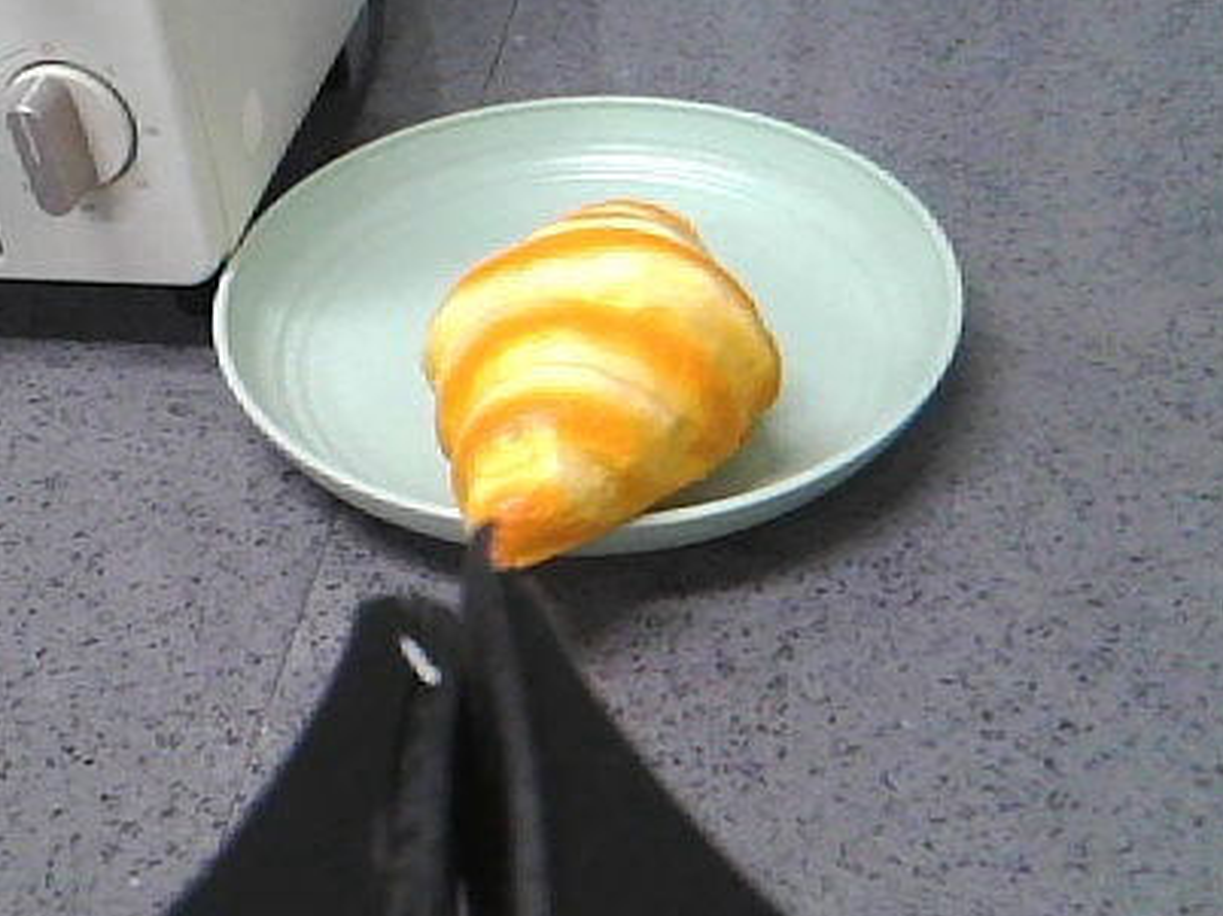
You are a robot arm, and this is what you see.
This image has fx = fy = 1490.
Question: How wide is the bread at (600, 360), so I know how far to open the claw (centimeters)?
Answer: Around 7.6 cm across.

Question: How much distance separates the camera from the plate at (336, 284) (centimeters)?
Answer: It's roughly 43.6 cm from the lens.

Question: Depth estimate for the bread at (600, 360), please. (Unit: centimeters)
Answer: About 31.7 cm from the camera.

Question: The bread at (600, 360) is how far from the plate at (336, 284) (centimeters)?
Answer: roughly 13.6 cm

